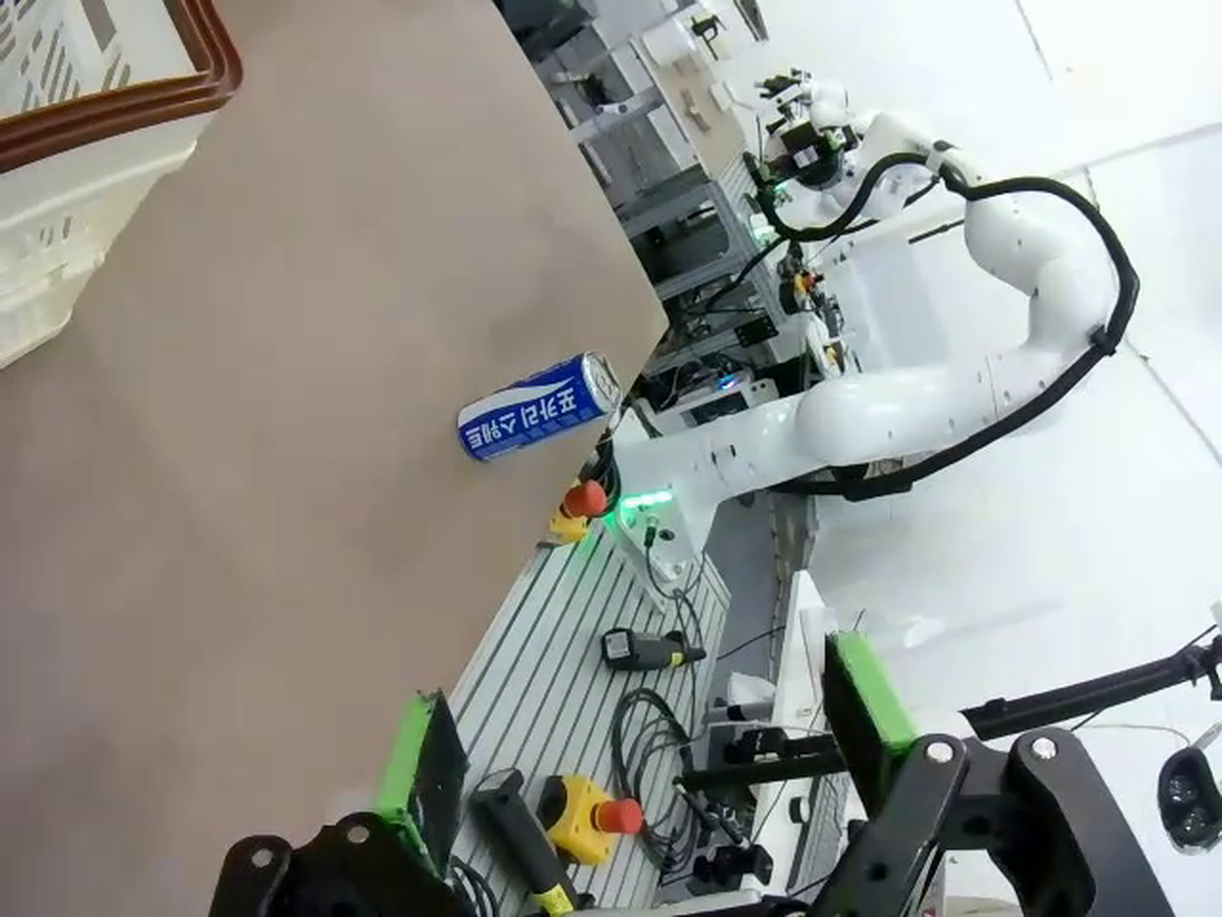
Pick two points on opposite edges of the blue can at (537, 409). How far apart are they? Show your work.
Actual size ~ 5.4 cm
Edges: (524, 378), (549, 436)
Size in the image = sqrt((549 - 524)**2 + (436 - 378)**2) = 63 px
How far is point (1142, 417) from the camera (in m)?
2.545
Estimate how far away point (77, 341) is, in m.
0.305
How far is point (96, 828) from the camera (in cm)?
24.3
